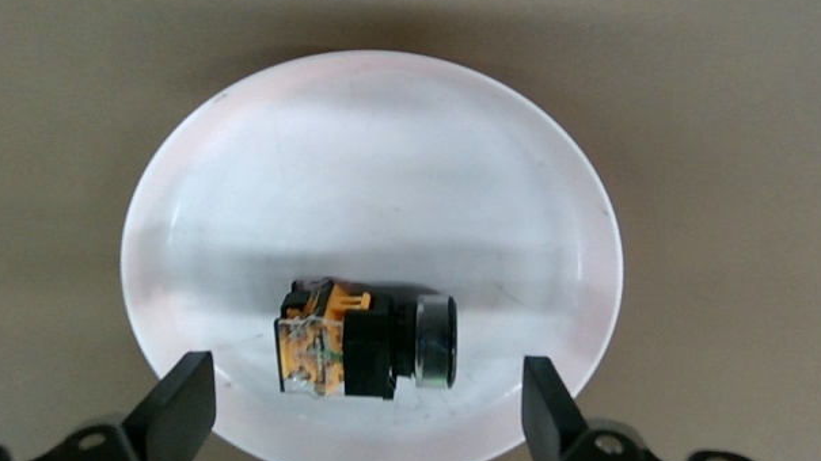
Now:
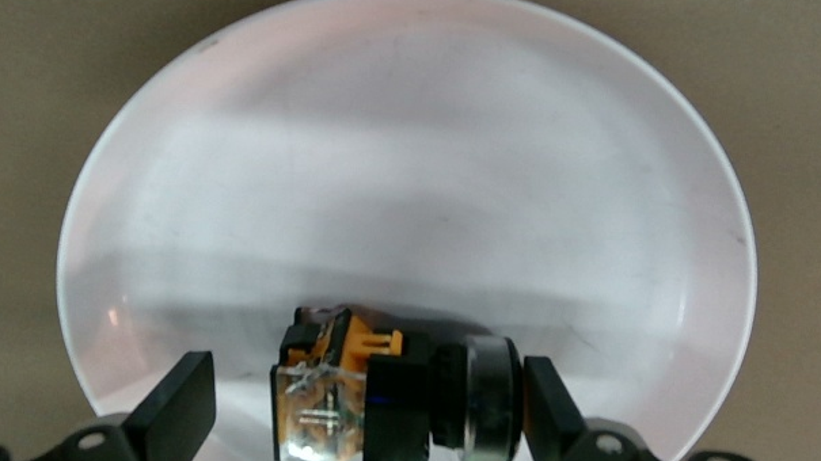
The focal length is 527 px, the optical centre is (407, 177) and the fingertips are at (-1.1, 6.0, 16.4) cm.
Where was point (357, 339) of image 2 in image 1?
[337, 300]
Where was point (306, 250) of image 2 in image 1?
[297, 235]
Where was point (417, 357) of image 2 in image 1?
[380, 310]
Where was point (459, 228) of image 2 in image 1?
[408, 215]
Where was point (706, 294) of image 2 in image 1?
[594, 253]
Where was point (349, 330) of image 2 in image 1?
[331, 294]
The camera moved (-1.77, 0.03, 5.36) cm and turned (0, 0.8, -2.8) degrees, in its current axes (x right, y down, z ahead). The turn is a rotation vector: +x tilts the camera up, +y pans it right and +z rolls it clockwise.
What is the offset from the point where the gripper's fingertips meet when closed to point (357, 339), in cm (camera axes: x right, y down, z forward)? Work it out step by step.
In image 1: (337, 300)
Lens distortion: small
Without the rotation = (337, 300) rotated by (0, -0.8, 2.8) degrees = (324, 296)
Shift in y = 296 - 339 = -43 px
Pixels from centre = 296 - 177 = 119 px
Depth = (focal length · move down - pixels from centre · move ahead) / shift = (527 · 0.03 - 119 · 5.36) / (-43) = (15.81 - 637.84) / (-43) = -622.03 / (-43) = 14.5 cm
Right of the camera = (x - centre x) · depth / focal length = (357 - 407) · 14.5 / 527 = -1.4 cm
Down from the camera = (y - centre y) · depth / focal length = (339 - 177) · 14.5 / 527 = 4.5 cm
Offset = (right, down, depth) - fingertips = (-1.4, 4.5, 14.5) - (-1.1, 6.0, 16.4) = (-0.3, -1.5, -1.9) cm
Between the fingers? maybe
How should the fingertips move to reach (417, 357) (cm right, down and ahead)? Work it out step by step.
In image 1: (380, 310)
Lens distortion: small
Without the rotation = (380, 310) rotated by (0, -0.8, 2.8) degrees = (366, 308)
Shift in x = 366 - 417 = -51 px
Pixels from centre = 366 - 407 = -41 px
Depth = (focal length · move right - pixels from centre · move ahead) / shift = (527 · (-1.77) - (-41) · 5.36) / (-51) = (-932.79 - (-219.76)) / (-51) = -713.03 / (-51) = 14.0 cm
Right of the camera = (x - centre x) · depth / focal length = (417 - 407) · 14.0 / 527 = 0.3 cm
Down from the camera = (y - centre y) · depth / focal length = (357 - 177) · 14.0 / 527 = 4.8 cm
Offset = (right, down, depth) - fingertips = (0.3, 4.8, 14.0) - (-1.1, 6.0, 16.4) = (1.4, -1.2, -2.4) cm
Between the fingers? maybe
